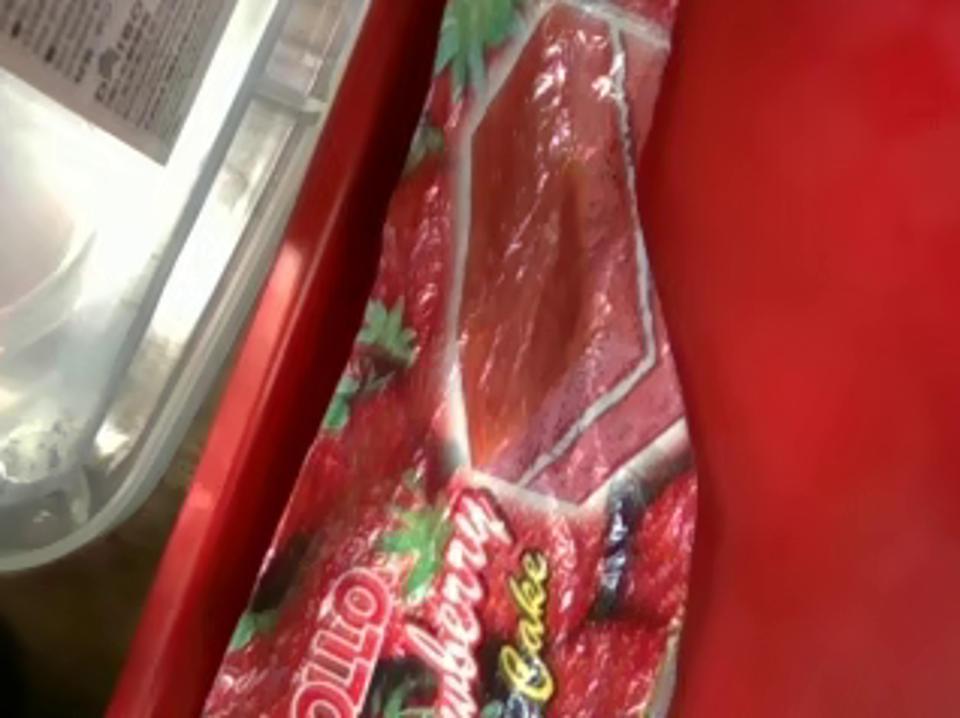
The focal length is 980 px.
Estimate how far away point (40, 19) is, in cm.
6.7
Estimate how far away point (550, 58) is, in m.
0.12
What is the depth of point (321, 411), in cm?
12.2
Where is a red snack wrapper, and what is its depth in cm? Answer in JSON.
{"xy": [469, 598], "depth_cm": 11.9}
